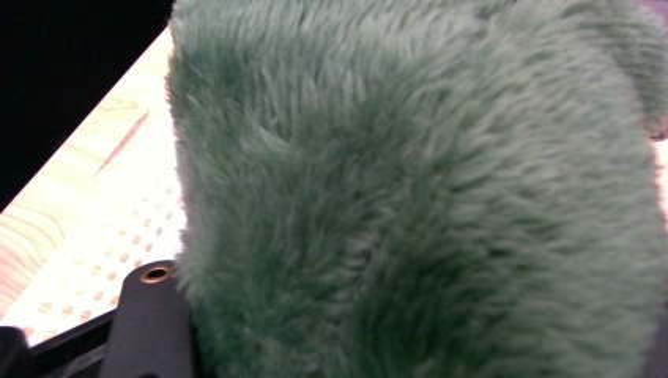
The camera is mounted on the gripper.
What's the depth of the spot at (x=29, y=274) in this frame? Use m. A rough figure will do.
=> That's 0.31 m.
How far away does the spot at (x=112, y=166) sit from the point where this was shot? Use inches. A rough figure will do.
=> Close to 14 in.
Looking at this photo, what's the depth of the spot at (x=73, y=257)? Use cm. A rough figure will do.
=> 24 cm.
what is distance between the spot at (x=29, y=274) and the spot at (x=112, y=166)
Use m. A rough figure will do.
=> approx 0.12 m
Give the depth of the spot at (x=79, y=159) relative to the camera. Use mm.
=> It's about 367 mm away.
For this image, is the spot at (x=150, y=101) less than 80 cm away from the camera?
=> yes
